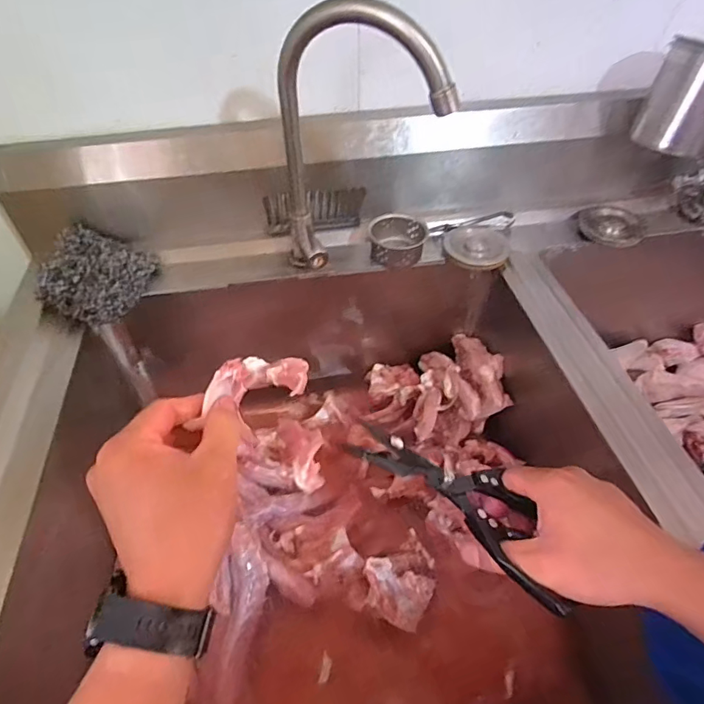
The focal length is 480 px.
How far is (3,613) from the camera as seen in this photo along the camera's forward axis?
1.132 feet

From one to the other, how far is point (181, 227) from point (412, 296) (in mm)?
339

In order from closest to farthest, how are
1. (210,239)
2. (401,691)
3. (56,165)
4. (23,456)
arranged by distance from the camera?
1. (23,456)
2. (401,691)
3. (56,165)
4. (210,239)

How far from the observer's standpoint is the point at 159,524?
0.268 metres

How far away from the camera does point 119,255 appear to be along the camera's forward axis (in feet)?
1.886

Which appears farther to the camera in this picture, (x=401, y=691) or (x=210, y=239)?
(x=210, y=239)

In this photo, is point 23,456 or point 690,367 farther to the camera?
point 690,367

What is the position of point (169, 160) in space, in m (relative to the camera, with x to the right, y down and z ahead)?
(-0.230, -0.241, 0.611)

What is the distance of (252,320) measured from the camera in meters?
0.698

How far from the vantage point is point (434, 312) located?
2.354 ft

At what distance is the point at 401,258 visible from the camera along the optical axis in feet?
1.977

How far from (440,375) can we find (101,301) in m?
0.425

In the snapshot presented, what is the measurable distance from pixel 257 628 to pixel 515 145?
663mm

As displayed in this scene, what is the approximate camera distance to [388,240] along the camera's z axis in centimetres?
64.5

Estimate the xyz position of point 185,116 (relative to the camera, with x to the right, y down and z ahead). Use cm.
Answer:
(-19.9, -28.1, 57.8)

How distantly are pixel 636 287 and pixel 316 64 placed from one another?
28.40 inches

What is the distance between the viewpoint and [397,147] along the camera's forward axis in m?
0.602

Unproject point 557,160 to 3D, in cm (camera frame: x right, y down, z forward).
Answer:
(28.3, -26.4, 67.0)

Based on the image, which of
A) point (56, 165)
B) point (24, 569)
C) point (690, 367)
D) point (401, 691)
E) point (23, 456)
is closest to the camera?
point (24, 569)

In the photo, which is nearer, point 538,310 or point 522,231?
point 538,310

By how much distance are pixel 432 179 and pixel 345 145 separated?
138 millimetres

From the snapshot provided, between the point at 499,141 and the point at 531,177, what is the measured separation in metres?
0.092

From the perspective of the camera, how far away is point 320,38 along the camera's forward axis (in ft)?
1.782
